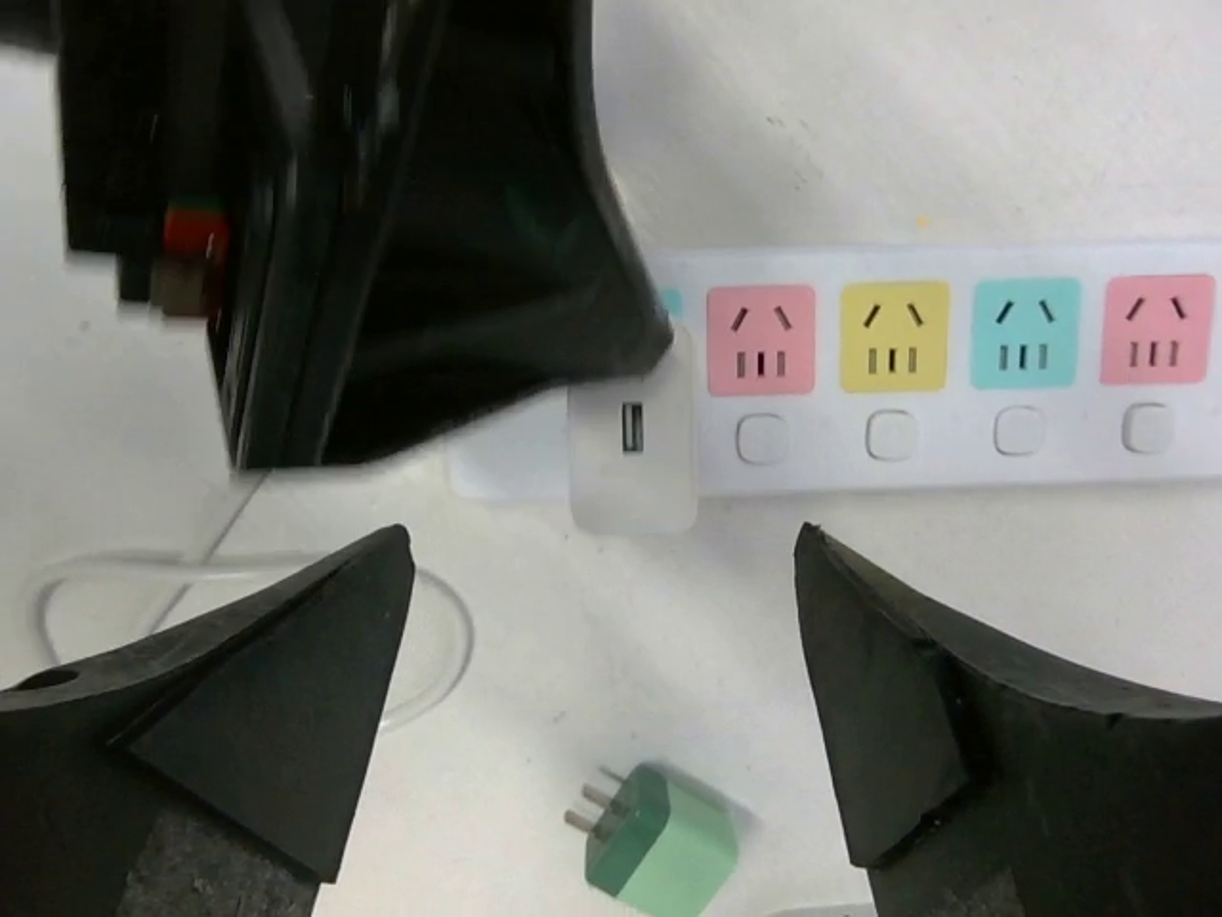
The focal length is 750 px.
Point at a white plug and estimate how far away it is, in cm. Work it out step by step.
Pixel: (631, 425)
Endpoints: (567, 433), (693, 429)
Apparent size = √((693 − 567)² + (433 − 429)²) = 126 px
True size ≈ 3.1 cm
Distance = focal length × true size ÷ apparent size = 750 × 3.1 ÷ 126 = 18.5 cm
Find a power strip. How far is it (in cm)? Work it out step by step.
Pixel: (854, 367)
Endpoints: (936, 248), (941, 485)
Apparent size = √((941 − 936)² + (485 − 248)²) = 237 px
True size ≈ 7.5 cm
Distance = focal length × true size ÷ apparent size = 750 × 7.5 ÷ 237 = 23.7 cm
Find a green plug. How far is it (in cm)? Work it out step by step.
Pixel: (659, 845)
Endpoints: (604, 812), (725, 881)
Apparent size = √((725 − 604)² + (881 − 812)²) = 139 px
True size ≈ 5.0 cm
Distance = focal length × true size ÷ apparent size = 750 × 5.0 ÷ 139 = 27.0 cm
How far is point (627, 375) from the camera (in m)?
0.155
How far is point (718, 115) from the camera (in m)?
0.250
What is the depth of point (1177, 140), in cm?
25.2
